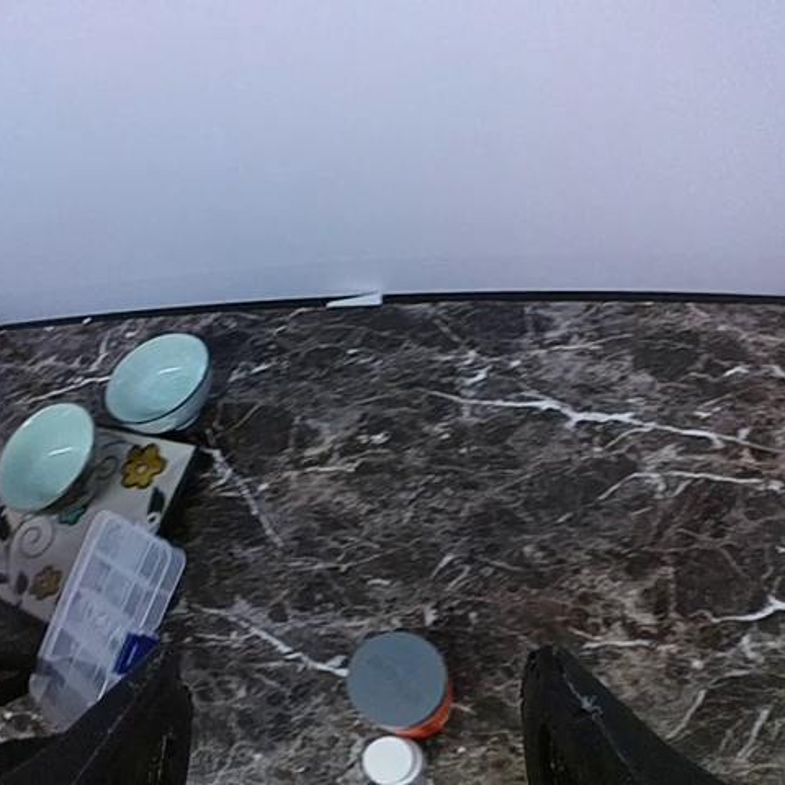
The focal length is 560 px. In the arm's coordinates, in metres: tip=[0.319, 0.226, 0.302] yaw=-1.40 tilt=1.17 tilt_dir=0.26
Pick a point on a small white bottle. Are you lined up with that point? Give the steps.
Small white bottle: at (393, 761)
Spot straight below the gripper: (442, 760)
Gap right in the image ≈ -0.025 m
Gap up in the image ≈ -0.002 m
Image right, in the arm's axes = (cos(yaw), sin(yaw)) = (cos(-1.40), sin(-1.40)) = (0.170, -0.985)
Image up, in the arm's axes = (-sin(yaw), cos(yaw)) = (0.985, 0.170)
Move = gap right * image right + gap up * image up = -0.025 * (0.170, -0.985) + (-0.002) * (0.985, 0.170) = (-0.006, 0.024) m
Target = tip + move = (0.319, 0.226) + (-0.006, 0.024) = (0.313, 0.250) m
Length of the move = sqrt((-0.006)^2 + 0.024^2) = 0.025 m
Lined up (within 0.02 m)? 0.025 >= 0.02, so no
